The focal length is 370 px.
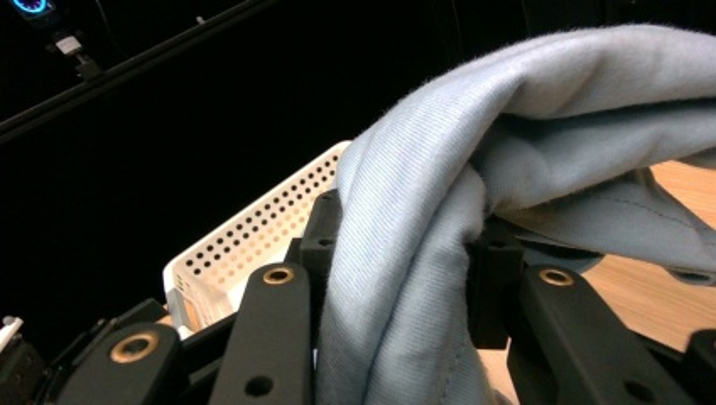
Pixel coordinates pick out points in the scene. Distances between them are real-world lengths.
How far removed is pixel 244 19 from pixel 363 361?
1.163 m

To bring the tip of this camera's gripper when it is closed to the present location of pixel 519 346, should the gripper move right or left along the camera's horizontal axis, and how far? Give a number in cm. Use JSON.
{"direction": "right", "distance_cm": 2.4}

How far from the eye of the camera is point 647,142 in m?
0.075

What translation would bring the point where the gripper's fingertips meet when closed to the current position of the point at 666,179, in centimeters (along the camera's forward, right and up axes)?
(23.0, 28.3, 3.1)

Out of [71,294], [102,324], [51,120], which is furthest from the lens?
[71,294]

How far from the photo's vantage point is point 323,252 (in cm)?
7.9

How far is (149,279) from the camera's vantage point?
3.661 ft

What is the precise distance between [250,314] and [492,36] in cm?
154.8

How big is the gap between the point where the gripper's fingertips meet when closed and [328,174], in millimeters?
429

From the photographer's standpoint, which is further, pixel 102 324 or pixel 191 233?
pixel 191 233

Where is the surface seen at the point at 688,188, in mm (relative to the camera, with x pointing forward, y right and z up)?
(325, 297, 14)

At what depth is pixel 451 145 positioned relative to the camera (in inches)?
2.43

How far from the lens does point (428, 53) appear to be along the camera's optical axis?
139.5 cm

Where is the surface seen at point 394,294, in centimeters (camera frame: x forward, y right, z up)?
(6.3, 0.6, -1.6)

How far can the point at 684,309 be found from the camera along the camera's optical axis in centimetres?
24.9

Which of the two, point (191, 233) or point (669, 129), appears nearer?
point (669, 129)

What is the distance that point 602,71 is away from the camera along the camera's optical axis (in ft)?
0.223

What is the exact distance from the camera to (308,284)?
0.238 ft

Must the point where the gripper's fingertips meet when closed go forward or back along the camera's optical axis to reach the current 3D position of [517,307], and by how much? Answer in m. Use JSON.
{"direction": "back", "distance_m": 0.037}

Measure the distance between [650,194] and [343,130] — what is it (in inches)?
48.71

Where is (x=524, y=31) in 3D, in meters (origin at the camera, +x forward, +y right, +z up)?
(1.273, 0.587, 0.603)

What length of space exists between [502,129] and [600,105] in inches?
0.73

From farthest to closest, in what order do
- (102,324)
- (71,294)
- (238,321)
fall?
(71,294)
(102,324)
(238,321)

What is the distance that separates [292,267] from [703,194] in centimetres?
39.2

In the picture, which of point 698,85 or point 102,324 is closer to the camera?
point 698,85

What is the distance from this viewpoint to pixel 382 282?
0.203 feet

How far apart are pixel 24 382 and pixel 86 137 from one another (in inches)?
32.82
